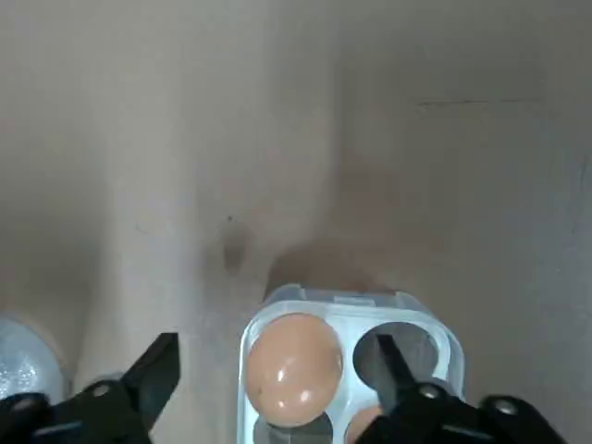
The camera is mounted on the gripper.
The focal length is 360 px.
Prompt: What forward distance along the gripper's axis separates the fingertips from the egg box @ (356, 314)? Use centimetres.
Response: 1.4 centimetres forward.

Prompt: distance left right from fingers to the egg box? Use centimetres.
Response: Best guess: 3.6 centimetres right.

